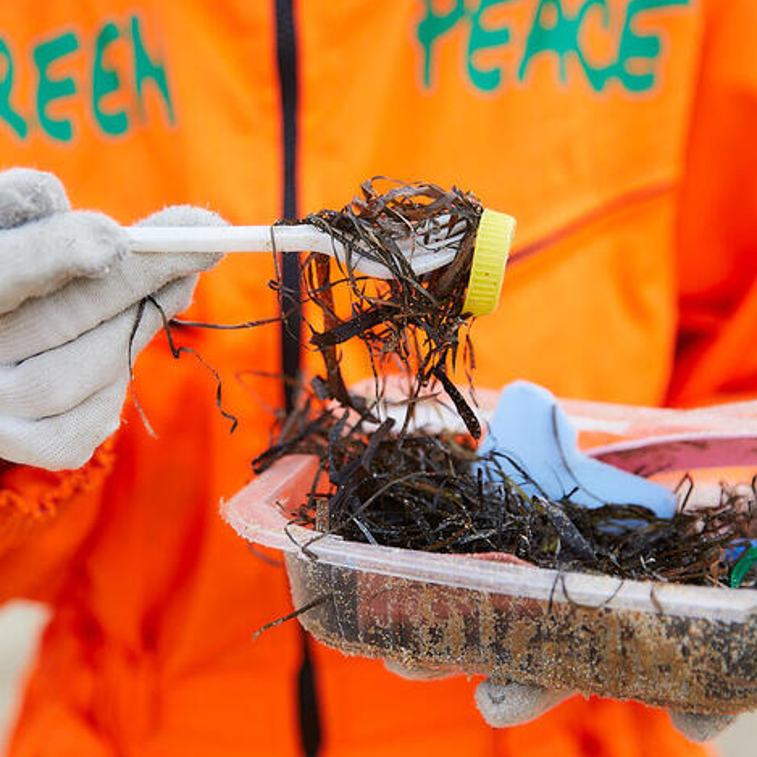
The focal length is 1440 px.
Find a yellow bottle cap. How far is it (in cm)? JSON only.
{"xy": [488, 262], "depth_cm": 40.8}
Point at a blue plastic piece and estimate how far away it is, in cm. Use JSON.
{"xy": [559, 455], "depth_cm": 45.8}
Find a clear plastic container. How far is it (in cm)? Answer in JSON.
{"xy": [586, 606], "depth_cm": 39.8}
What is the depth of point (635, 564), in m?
0.426
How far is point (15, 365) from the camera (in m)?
0.411
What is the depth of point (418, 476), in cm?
44.7
